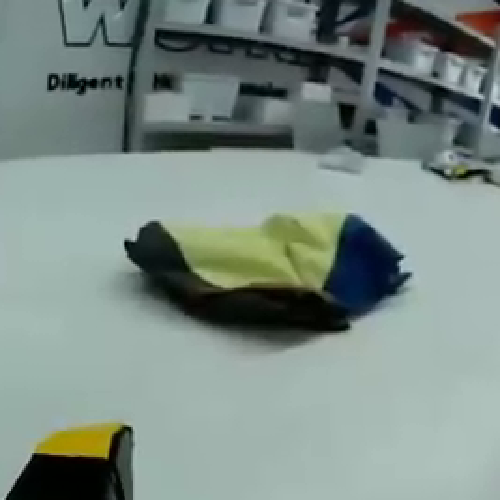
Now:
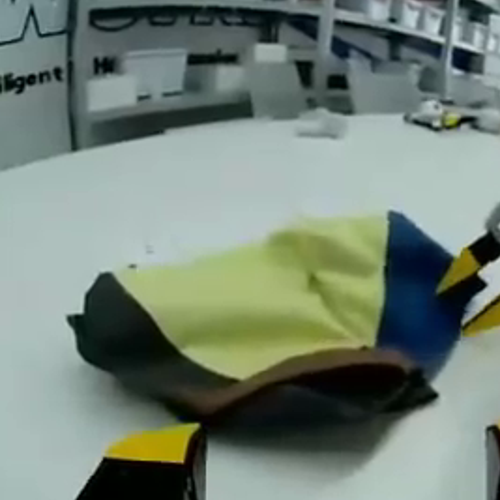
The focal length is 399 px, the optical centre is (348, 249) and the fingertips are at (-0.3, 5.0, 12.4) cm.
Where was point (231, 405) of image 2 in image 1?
[212, 294]
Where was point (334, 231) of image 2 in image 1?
[308, 219]
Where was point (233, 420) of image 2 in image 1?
[212, 306]
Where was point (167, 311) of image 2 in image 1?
[190, 247]
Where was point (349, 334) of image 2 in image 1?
[302, 284]
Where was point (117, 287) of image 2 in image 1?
[161, 229]
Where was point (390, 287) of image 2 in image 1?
[339, 260]
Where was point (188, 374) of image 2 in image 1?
[191, 279]
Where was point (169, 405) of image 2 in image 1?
[175, 302]
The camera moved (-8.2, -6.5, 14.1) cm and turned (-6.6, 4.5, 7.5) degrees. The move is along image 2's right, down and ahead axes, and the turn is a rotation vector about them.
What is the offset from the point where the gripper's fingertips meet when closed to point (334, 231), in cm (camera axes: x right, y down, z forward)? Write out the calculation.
Match in image 1: (308, 219)
Lens distortion: small
Corrected for the turn = (308, 219) rotated by (6.6, -4.5, -7.5) degrees = (269, 179)
Disparity in x = 269 - 334 = -65 px
Pixels from centre = 269 - 348 = -79 px
Depth = (focal length * move right - pixels from centre * move ahead) / disparity = (399 * (-8.2) - (-79) * 14.1) / (-65) = (-3271.8 - (-1113.9)) / (-65) = -2157.9 / (-65) = 33.2 cm
Right of the camera = (x - centre x) * depth / focal length = (334 - 348) * 33.2 / 399 = -1.2 cm
Down from the camera = (y - centre y) * depth / focal length = (231 - 249) * 33.2 / 399 = -1.5 cm
Offset = (right, down, depth) - fingertips = (-1.2, -1.5, 33.2) - (-0.3, 5.0, 12.4) = (-0.9, -6.5, 20.8) cm
Would closing now pinch that exact spot? no
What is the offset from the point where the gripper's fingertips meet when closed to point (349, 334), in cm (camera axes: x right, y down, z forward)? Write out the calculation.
Match in image 1: (302, 284)
Lens distortion: small
Corrected for the turn = (302, 284) rotated by (6.6, -4.5, -7.5) degrees = (272, 246)
Disparity in y = 246 - 334 = -88 px
Pixels from centre = 246 - 249 = -3 px
Depth = (focal length * move down - pixels from centre * move ahead) / disparity = (399 * (-6.5) - (-3) * 14.1) / (-88) = (-2593.5 - (-42.3)) / (-88) = -2551.2 / (-88) = 29.0 cm
Right of the camera = (x - centre x) * depth / focal length = (349 - 348) * 29.0 / 399 = 0.1 cm
Down from the camera = (y - centre y) * depth / focal length = (334 - 249) * 29.0 / 399 = 6.2 cm
Offset = (right, down, depth) - fingertips = (0.1, 6.2, 29.0) - (-0.3, 5.0, 12.4) = (0.4, 1.2, 16.6) cm
Would closing now pinch that exact spot? no
